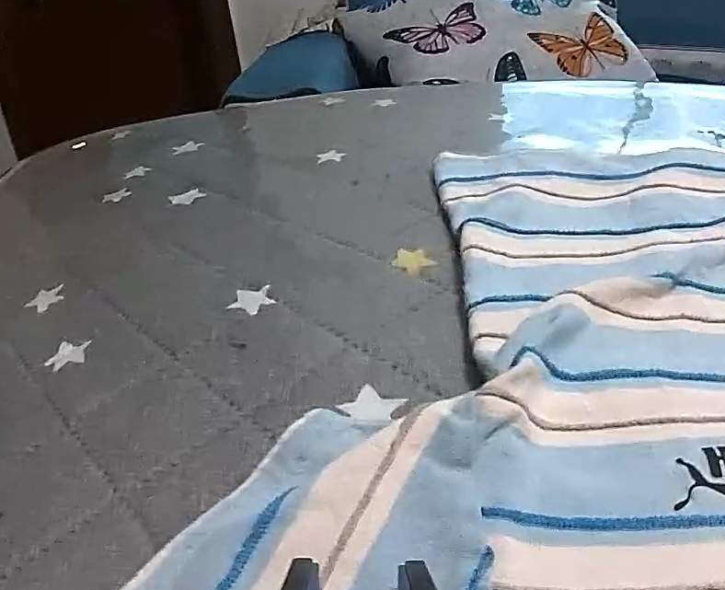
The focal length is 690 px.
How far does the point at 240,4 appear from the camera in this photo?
193.1 centimetres

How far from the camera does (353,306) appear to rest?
11.07 inches

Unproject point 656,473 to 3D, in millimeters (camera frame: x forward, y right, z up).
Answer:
(181, 86, -49)

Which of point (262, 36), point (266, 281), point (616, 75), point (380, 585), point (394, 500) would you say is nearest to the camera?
point (380, 585)

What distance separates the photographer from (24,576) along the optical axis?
17.5 cm

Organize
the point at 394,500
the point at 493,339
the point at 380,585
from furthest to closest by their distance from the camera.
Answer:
the point at 493,339 → the point at 394,500 → the point at 380,585

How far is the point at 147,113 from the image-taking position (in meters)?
2.267

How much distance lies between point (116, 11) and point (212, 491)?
2.307 metres

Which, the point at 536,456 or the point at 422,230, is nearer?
the point at 536,456

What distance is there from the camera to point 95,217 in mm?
420

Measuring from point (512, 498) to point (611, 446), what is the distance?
0.038 m

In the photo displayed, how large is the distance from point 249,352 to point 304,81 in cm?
111.1

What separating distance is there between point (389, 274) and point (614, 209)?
125 millimetres

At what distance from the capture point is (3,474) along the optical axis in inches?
8.52

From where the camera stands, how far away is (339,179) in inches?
16.22

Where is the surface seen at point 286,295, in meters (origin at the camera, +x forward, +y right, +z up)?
(0.296, -0.033, 0.000)

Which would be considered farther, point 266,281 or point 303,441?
point 266,281

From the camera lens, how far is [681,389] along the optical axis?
0.693ft

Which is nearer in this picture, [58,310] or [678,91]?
[58,310]

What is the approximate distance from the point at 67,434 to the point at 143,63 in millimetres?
2226

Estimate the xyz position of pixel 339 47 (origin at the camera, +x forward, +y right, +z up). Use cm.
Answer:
(154.3, -5.3, 58.7)

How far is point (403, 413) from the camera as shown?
22.0cm

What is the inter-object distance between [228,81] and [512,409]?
80.25 inches
